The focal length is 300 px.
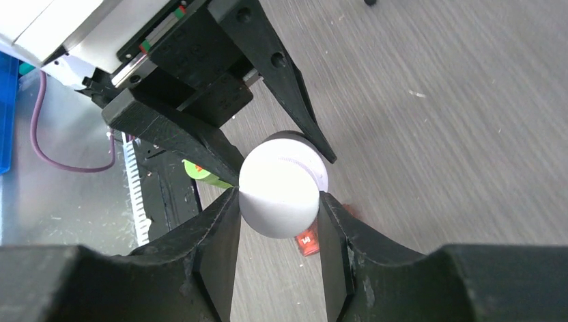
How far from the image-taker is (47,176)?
0.624 meters

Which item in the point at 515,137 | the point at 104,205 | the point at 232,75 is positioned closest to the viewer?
the point at 232,75

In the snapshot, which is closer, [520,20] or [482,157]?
[482,157]

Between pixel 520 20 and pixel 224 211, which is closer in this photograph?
pixel 224 211

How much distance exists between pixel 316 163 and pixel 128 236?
480 millimetres

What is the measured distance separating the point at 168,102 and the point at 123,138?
461 millimetres

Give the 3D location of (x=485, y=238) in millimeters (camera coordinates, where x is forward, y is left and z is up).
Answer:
(352, -243, -93)

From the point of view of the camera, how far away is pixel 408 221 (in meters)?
0.384

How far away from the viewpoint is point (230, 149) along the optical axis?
0.219 m

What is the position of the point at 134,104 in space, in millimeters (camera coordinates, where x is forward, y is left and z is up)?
(148, 75, 28)

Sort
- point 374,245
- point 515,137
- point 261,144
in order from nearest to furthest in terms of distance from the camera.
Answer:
1. point 374,245
2. point 261,144
3. point 515,137

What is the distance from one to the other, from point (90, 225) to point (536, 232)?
69.1cm

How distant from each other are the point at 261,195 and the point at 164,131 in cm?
7.2

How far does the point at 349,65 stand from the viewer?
0.467 metres

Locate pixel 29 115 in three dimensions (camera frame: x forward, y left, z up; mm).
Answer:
(693, 602, 107)

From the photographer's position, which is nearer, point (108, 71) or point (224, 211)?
point (224, 211)

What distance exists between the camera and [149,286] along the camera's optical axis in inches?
1.97

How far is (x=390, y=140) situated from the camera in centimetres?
41.7

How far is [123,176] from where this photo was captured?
1.819 feet

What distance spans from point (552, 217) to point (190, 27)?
0.425m

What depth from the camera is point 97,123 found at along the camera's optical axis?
0.615 metres

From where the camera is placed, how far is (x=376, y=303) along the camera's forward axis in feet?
0.198

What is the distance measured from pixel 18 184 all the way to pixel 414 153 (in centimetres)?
80.6
